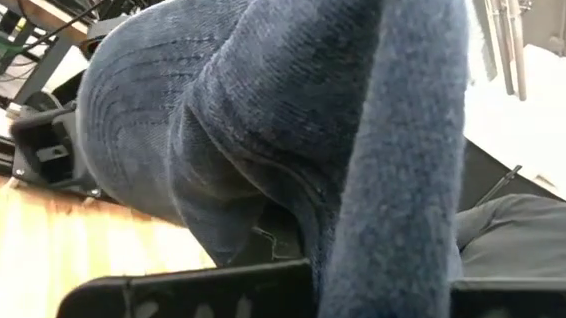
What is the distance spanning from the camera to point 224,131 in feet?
0.281

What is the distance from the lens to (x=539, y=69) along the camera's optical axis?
262.8 centimetres

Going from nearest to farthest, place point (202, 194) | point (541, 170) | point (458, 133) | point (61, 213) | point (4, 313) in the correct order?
point (458, 133) → point (202, 194) → point (4, 313) → point (61, 213) → point (541, 170)

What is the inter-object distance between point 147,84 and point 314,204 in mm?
72

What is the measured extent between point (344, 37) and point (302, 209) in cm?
4.2

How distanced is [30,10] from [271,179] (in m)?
1.556

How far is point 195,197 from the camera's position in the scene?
0.347 feet

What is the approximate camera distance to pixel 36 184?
523 millimetres

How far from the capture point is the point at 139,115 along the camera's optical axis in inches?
4.52

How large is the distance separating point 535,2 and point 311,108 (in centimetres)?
319.7

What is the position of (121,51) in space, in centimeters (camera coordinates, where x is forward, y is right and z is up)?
(11.7, -5.7, 3.8)

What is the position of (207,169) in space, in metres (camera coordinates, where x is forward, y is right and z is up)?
(0.096, -0.022, -0.003)

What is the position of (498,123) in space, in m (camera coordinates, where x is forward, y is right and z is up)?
(2.668, 1.845, 0.304)

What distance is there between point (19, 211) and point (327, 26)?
0.558m

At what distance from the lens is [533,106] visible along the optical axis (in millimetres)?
2578

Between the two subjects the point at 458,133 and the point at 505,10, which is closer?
the point at 458,133

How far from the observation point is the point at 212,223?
0.108 m

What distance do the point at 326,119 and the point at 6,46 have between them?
2.558 meters

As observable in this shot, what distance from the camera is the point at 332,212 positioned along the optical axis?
0.258 feet

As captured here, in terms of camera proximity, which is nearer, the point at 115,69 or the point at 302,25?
the point at 302,25

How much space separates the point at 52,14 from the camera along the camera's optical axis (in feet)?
4.068

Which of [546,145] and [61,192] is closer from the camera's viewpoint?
[61,192]

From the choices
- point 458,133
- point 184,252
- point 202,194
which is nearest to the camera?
point 458,133
